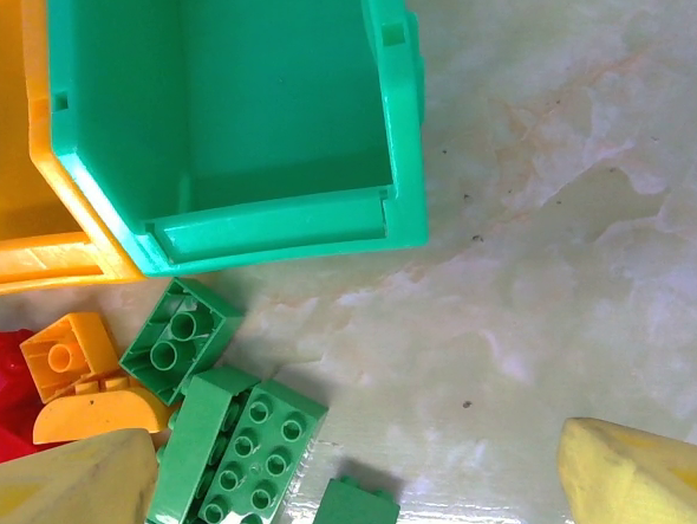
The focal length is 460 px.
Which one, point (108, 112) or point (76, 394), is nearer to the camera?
point (108, 112)

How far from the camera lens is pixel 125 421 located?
195 mm

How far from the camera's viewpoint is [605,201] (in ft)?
0.632

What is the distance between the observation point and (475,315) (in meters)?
0.200

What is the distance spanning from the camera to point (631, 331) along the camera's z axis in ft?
0.614

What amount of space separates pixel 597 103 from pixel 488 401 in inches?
5.34

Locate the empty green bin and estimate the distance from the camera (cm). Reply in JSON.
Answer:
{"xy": [238, 111], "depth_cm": 22.6}

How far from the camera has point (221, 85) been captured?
22.9 cm

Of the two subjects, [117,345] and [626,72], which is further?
[117,345]

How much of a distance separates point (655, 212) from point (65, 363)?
0.896 ft

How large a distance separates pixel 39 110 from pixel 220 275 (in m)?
0.100

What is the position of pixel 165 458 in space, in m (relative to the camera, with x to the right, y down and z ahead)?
(-0.076, 0.082, 0.190)

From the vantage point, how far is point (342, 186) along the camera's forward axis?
0.214 metres

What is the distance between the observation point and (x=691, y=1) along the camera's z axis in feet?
0.628

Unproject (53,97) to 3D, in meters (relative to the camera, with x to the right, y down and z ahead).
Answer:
(-0.100, -0.056, 0.155)

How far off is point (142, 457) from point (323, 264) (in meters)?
0.134

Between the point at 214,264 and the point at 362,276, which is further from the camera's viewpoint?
the point at 362,276

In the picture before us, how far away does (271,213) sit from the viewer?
0.572ft
